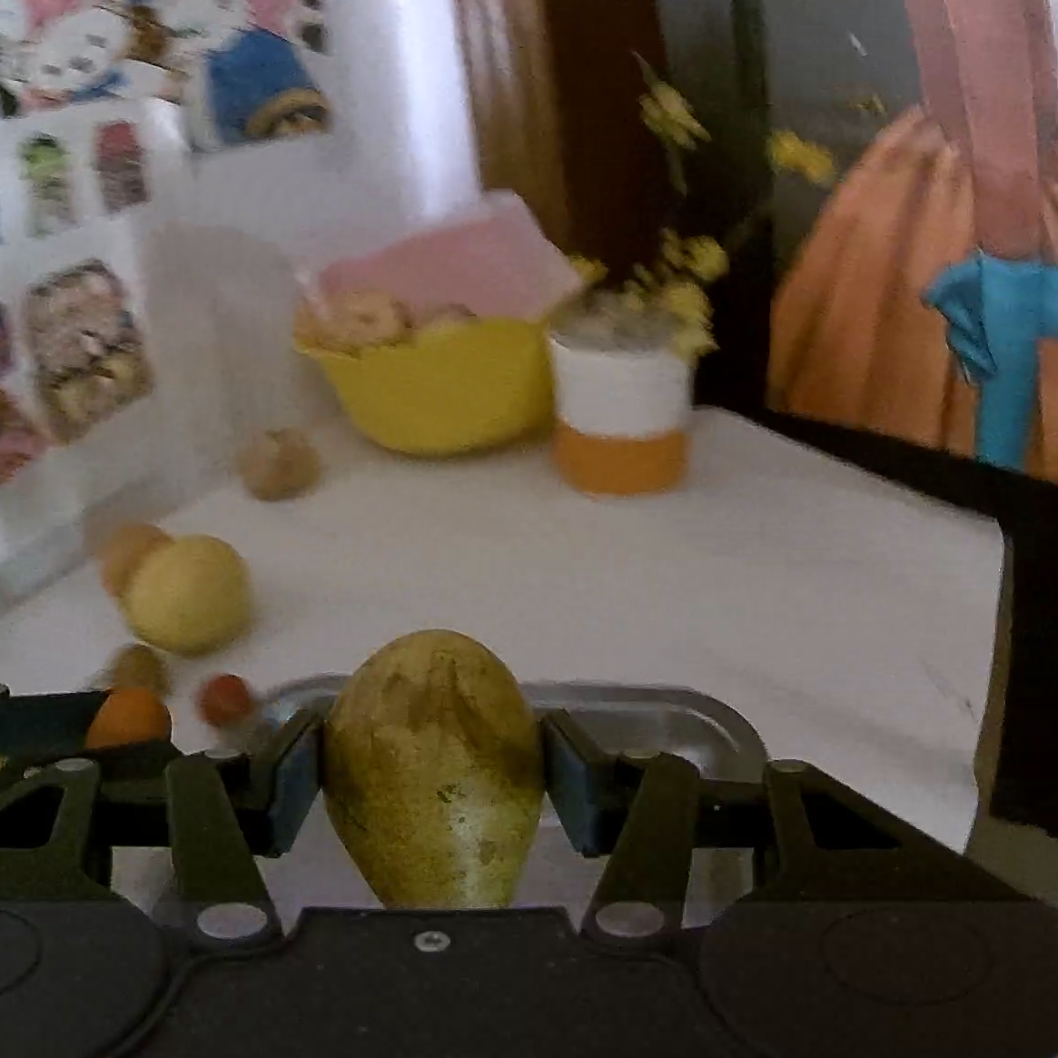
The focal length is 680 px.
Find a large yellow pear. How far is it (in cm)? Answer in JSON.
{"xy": [432, 740], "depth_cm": 11.6}
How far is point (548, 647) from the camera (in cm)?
30.0
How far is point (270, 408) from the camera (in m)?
0.492
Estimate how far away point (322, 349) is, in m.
0.398
